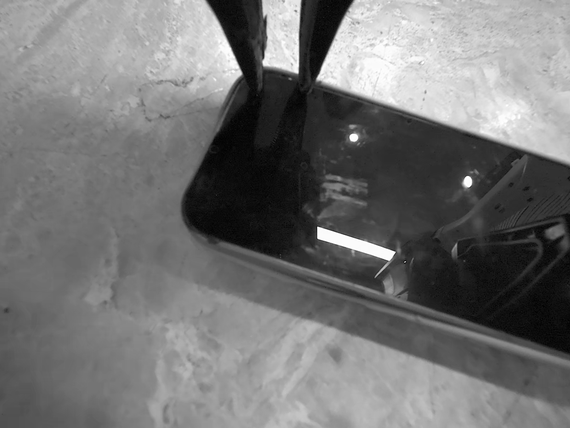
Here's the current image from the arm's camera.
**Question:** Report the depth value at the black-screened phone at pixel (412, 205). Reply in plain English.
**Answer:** Roughly 8.4 cm from the viewpoint.

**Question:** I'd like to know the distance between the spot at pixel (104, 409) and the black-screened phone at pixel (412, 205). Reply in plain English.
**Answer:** That's roughly 11.2 cm.

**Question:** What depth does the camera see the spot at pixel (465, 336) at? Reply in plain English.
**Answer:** Looks like 8.3 cm.

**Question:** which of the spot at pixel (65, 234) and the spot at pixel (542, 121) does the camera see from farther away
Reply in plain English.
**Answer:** Looks like the spot at pixel (542, 121).

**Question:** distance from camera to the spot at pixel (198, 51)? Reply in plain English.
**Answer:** Close to 11.1 cm.

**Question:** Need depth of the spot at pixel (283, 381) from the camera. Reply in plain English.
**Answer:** Roughly 7.4 cm.

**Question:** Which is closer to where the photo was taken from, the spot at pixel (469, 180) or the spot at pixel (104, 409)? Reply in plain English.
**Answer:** The nearer one is the spot at pixel (104, 409).

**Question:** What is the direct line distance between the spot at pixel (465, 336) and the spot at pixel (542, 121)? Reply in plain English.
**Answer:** 10.7 cm

